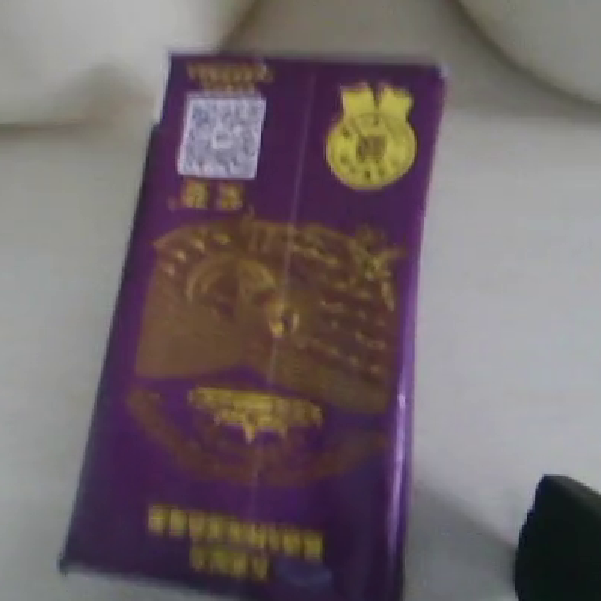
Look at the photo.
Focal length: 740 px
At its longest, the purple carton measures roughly 8.3 centimetres.
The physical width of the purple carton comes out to 4.6 centimetres.
